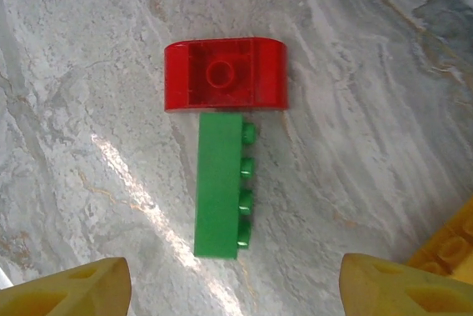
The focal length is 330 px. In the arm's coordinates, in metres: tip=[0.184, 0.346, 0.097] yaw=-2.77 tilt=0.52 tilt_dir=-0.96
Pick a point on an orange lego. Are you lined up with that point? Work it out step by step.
Orange lego: at (472, 232)
Going straight down, the gripper lands at: (250, 234)
Error right in the image ≈ 0.097 m
Error up in the image ≈ 0.000 m
Image right, in the arm's axes = (cos(yaw), sin(yaw)) = (cos(-2.77), sin(-2.77)) = (-0.932, -0.363)
Image up, in the arm's axes = (-sin(yaw), cos(yaw)) = (0.363, -0.932)
Move = error right * image right + error up * image up = 0.097 * (-0.932, -0.363) + 0.000 * (0.363, -0.932) = (-0.090, -0.035) m
Target = tip + move = (0.184, 0.346) + (-0.090, -0.035) = (0.094, 0.311) m
Distance to move = sqrt((-0.090)^2 + (-0.035)^2) = 0.097 m
Lined up (within 0.02 m)? 0.097 >= 0.02, so no
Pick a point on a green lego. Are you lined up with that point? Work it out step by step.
Green lego: at (221, 186)
Going straight down, the gripper lands at: (250, 234)
Error right in the image ≈ -0.012 m
Error up in the image ≈ 0.023 m
Image right, in the arm's axes = (cos(yaw), sin(yaw)) = (cos(-2.77), sin(-2.77)) = (-0.932, -0.363)
Image up, in the arm's axes = (-sin(yaw), cos(yaw)) = (0.363, -0.932)
Move = error right * image right + error up * image up = -0.012 * (-0.932, -0.363) + 0.023 * (0.363, -0.932) = (0.020, -0.017) m
Target = tip + move = (0.184, 0.346) + (0.020, -0.017) = (0.204, 0.329) m
Distance to move = sqrt(0.020^2 + (-0.017)^2) = 0.026 m
Lined up (within 0.02 m)? 0.026 >= 0.02, so no
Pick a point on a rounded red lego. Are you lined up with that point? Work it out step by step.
Rounded red lego: at (225, 75)
Going straight down, the gripper lands at: (250, 234)
Error right in the image ≈ -0.010 m
Error up in the image ≈ 0.074 m
Image right, in the arm's axes = (cos(yaw), sin(yaw)) = (cos(-2.77), sin(-2.77)) = (-0.932, -0.363)
Image up, in the arm's axes = (-sin(yaw), cos(yaw)) = (0.363, -0.932)
Move = error right * image right + error up * image up = -0.010 * (-0.932, -0.363) + 0.074 * (0.363, -0.932) = (0.036, -0.065) m
Target = tip + move = (0.184, 0.346) + (0.036, -0.065) = (0.220, 0.281) m
Distance to move = sqrt(0.036^2 + (-0.065)^2) = 0.074 m
Lined up (within 0.02 m)? 0.074 >= 0.02, so no
